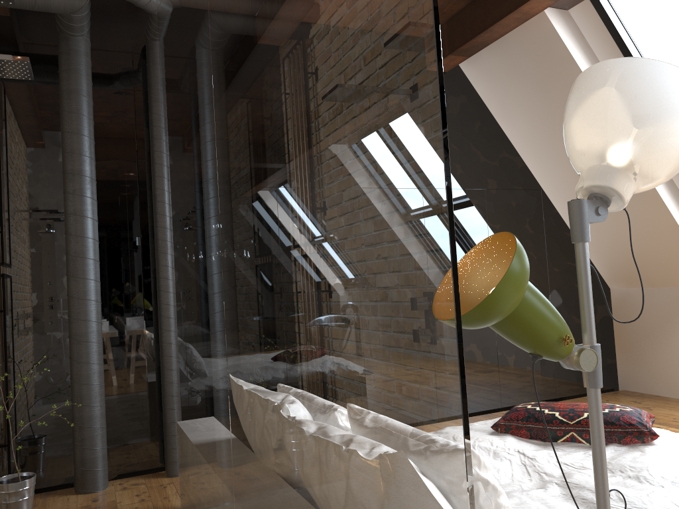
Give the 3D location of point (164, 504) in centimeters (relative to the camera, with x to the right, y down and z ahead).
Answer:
(-102, 145, 341)

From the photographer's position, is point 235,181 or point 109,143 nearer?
point 235,181

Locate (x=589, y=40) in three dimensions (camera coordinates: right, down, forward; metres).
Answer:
(1.92, -1.64, 4.50)

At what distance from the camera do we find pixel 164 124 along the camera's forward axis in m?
3.31

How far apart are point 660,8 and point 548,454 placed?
3192 millimetres

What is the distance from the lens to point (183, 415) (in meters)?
3.06

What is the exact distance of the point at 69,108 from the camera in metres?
3.81

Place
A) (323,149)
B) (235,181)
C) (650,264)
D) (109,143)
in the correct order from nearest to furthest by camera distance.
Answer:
(323,149) → (235,181) → (109,143) → (650,264)

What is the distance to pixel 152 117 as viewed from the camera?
4.04 meters

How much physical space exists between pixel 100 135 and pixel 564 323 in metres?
3.86

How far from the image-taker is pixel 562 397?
557 cm

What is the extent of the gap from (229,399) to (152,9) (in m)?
2.67

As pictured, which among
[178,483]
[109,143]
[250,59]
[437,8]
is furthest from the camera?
[109,143]

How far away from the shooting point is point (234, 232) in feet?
6.16

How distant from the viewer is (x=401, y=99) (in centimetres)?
88

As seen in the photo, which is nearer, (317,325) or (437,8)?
(437,8)

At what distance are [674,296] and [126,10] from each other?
5.12m

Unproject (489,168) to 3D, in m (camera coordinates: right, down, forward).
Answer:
(1.39, -0.80, 5.43)

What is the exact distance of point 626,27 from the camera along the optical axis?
169 inches

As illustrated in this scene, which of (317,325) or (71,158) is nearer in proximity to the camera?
(317,325)

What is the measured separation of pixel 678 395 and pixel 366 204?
5386 millimetres

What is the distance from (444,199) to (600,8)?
167 inches

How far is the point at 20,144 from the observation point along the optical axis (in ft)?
12.8
